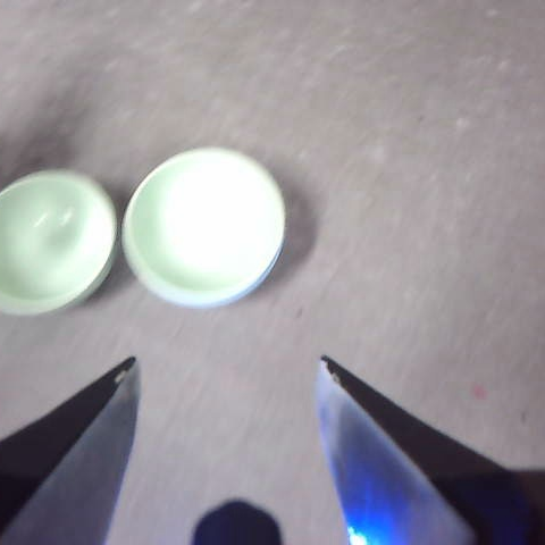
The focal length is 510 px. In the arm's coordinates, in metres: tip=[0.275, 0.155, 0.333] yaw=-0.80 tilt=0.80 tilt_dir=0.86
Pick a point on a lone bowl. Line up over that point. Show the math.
Lone bowl: pixel (40, 241)
Where the gripper would land: (259, 460)
Gap right in the picture ≈ -0.217 m
Gap up in the picture ≈ 0.207 m
Picture right, in the arm's axes = (cos(yaw), sin(yaw)) = (cos(-0.80), sin(-0.80)) = (0.697, -0.717)
Picture up, in the arm's axes = (-sin(yaw), cos(yaw)) = (0.717, 0.697)
Move = gap right · picture right + gap up · picture up = -0.217 · (0.697, -0.717) + 0.207 · (0.717, 0.697) = (-0.003, 0.300) m
Goal = tip + move = (0.275, 0.155) + (-0.003, 0.300) = (0.272, 0.455) m
Distance to move = √((-0.003)² + 0.300²) = 0.300 m
Lined up to begin with (within 0.02 m)? 0.300 ≥ 0.02, so no
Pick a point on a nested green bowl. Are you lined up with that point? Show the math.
Nested green bowl: pixel (203, 225)
Where the gripper would land: (259, 460)
Gap right in the picture ≈ -0.051 m
Gap up in the picture ≈ 0.215 m
Picture right, in the arm's axes = (cos(yaw), sin(yaw)) = (cos(-0.80), sin(-0.80)) = (0.697, -0.717)
Picture up, in the arm's axes = (-sin(yaw), cos(yaw)) = (0.717, 0.697)
Move = gap right · picture right + gap up · picture up = -0.051 · (0.697, -0.717) + 0.215 · (0.717, 0.697) = (0.119, 0.186) m
Goal = tip + move = (0.275, 0.155) + (0.119, 0.186) = (0.394, 0.341) m
Distance to move = √(0.119² + 0.186²) = 0.221 m
Lined up (within 0.02 m)? 0.221 ≥ 0.02, so no
